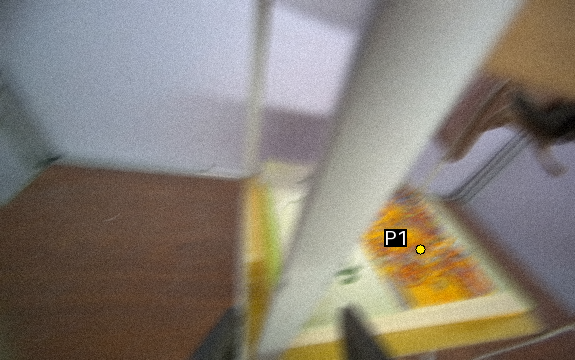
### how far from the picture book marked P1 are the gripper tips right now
18.2 centimetres

